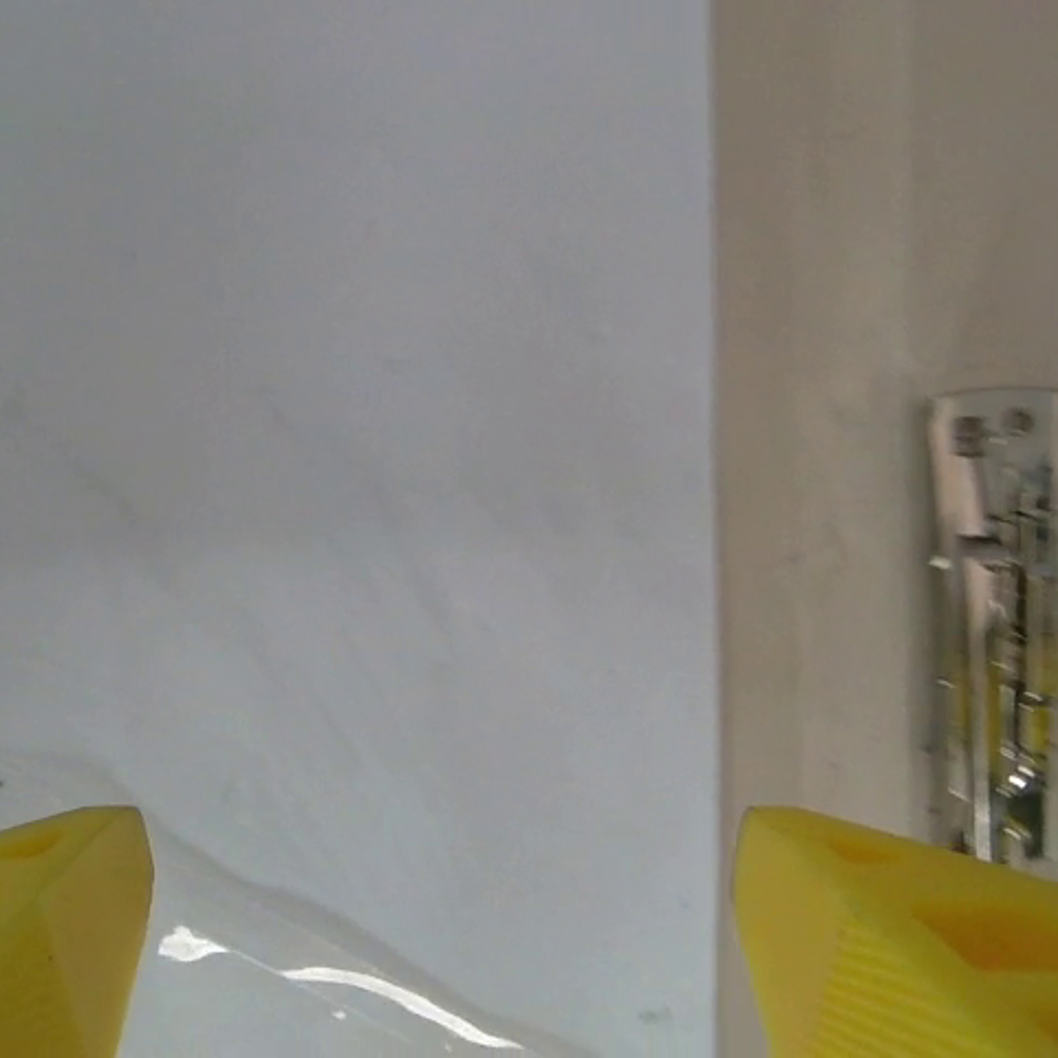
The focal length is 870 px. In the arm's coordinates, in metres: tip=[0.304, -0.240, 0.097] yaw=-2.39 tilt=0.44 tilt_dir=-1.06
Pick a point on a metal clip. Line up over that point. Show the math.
Metal clip: at (999, 441)
Spot straight below the gripper: (396, 700)
Offset right in the image: about 0.126 m
Offset up in the image: about 0.052 m
Image right, in the arm's axes = (cos(yaw), sin(yaw)) = (cos(-2.39), sin(-2.39)) = (-0.731, -0.683)
Image up, in the arm's axes = (-sin(yaw), cos(yaw)) = (0.683, -0.731)
Move = offset right * image right + offset up * image up = 0.126 * (-0.731, -0.683) + 0.052 * (0.683, -0.731) = (-0.057, -0.124) m
New position = tip + move = (0.304, -0.240) + (-0.057, -0.124) = (0.247, -0.364) m
Distance to move = sqrt((-0.057)^2 + (-0.124)^2) = 0.136 m
Already lined up (within 0.02 m)? 0.136 >= 0.02, so no
